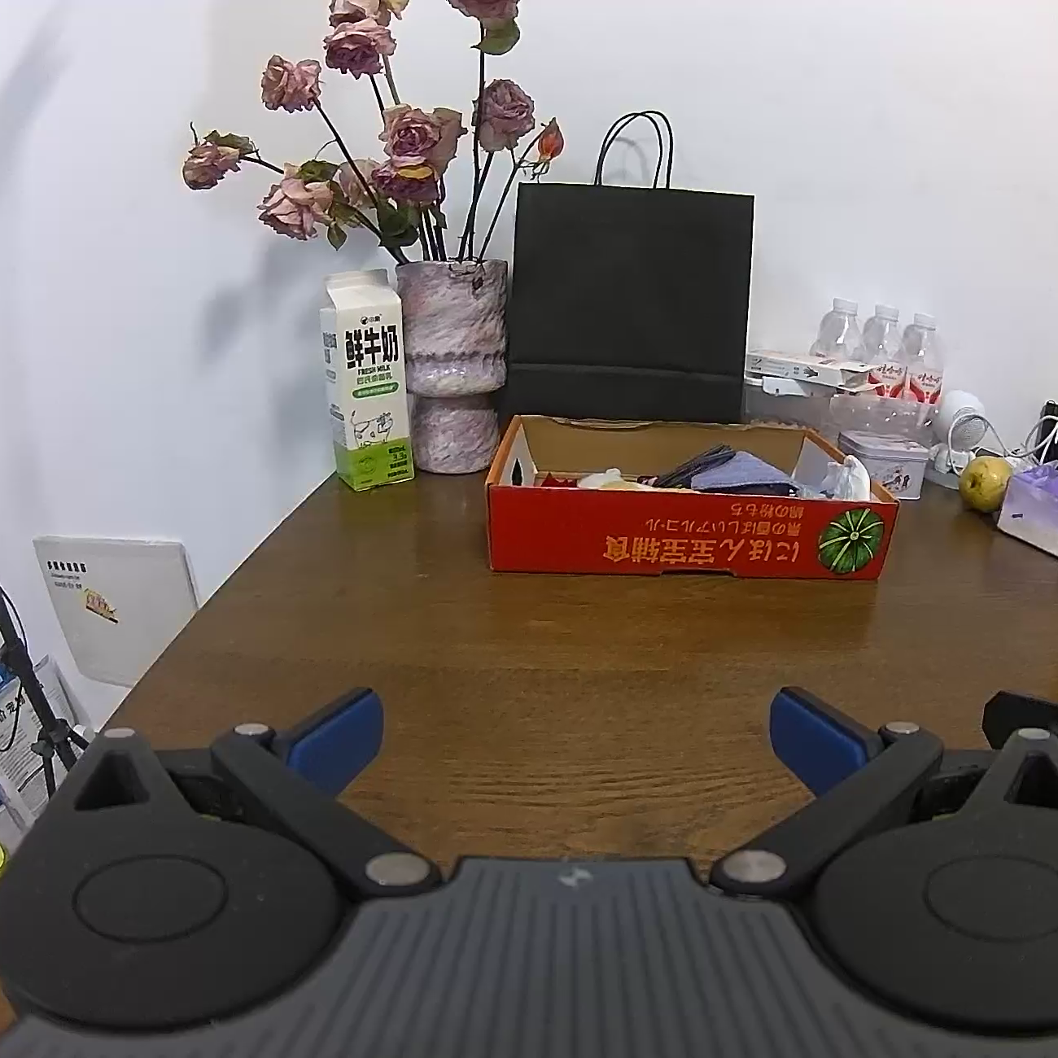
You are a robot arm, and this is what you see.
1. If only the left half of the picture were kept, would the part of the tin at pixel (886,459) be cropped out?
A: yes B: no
A
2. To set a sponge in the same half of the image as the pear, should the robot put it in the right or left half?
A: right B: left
A
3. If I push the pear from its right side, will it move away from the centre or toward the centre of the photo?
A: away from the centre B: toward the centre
B
